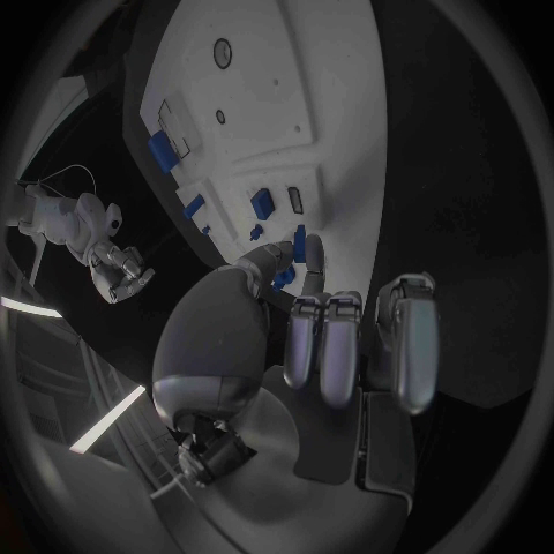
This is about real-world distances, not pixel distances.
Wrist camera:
The segment joining the spot at pixel (229, 234) and the spot at pixel (375, 276) has a length of 0.24m.
The depth of the spot at pixel (229, 234) is 0.27m.
The range from the camera to the spot at pixel (390, 222) is 0.11m.
Measured from the camera, the spot at pixel (293, 105) is 0.08m away.
The spot at pixel (375, 276) appears at a camera distance of 0.15m.
Taking depth into account, the spot at pixel (358, 234) and the spot at pixel (390, 222) are 0.03m apart.
